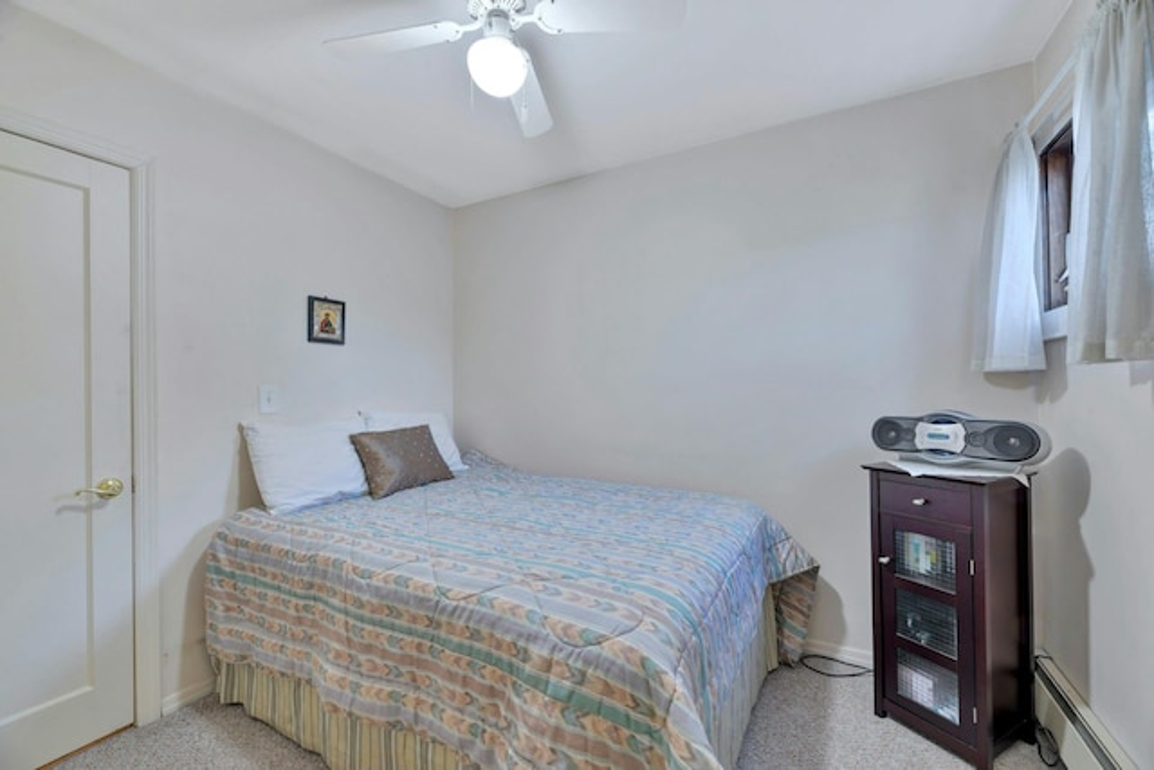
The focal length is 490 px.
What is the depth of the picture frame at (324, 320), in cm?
252.0
